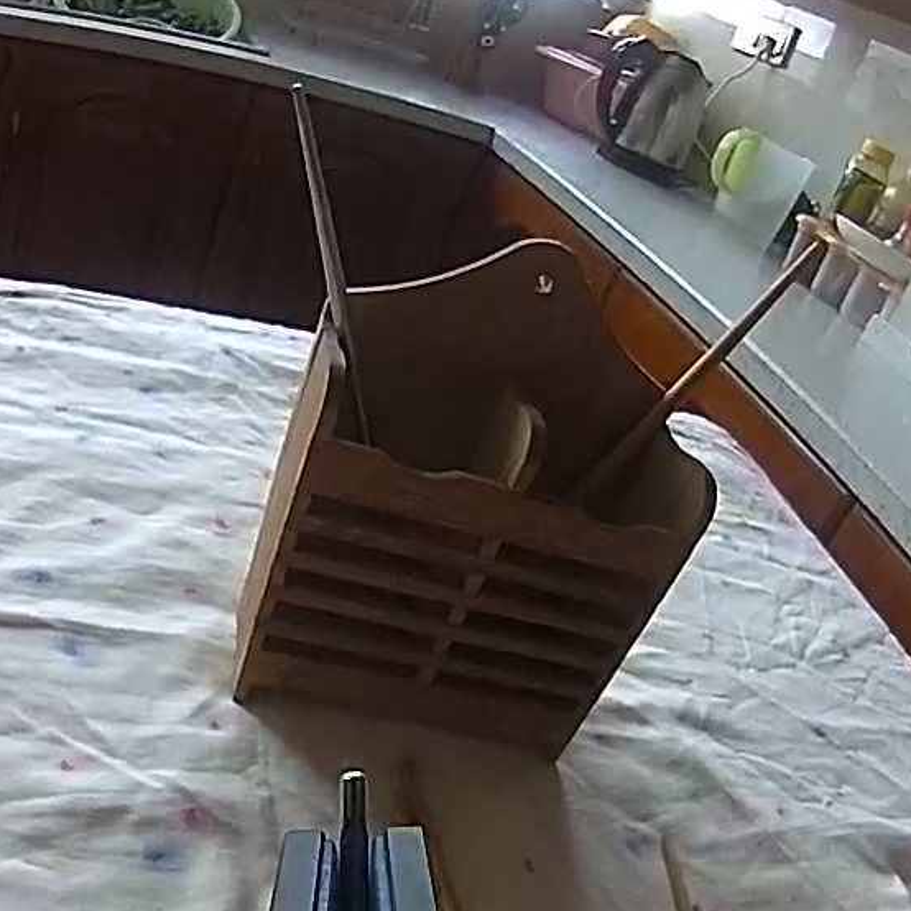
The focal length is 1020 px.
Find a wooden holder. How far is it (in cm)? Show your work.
Pixel: (421, 592)
Opposite edges: (432, 723), (559, 245)
Size in pixels = √((559 - 432)² + (723 - 245)²) = 495 px
Real size ≈ 18.9 cm
Depth = focal length · real size / size in pixels = 1020 · 18.9 / 495 = 38.9 cm
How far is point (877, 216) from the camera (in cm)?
127.0
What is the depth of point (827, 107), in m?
1.425
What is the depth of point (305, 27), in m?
1.585
